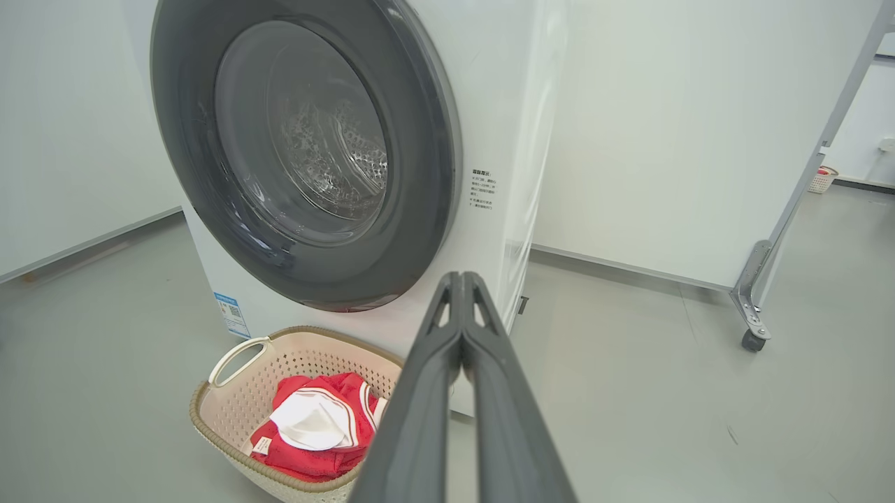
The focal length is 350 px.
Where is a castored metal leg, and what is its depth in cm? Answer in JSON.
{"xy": [756, 336], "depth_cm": 79.1}
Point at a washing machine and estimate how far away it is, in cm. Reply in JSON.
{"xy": [355, 110], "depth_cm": 40.8}
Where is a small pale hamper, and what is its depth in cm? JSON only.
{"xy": [312, 351], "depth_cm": 60.4}
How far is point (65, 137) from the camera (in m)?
0.837
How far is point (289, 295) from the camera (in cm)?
53.0
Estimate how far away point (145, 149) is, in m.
1.022
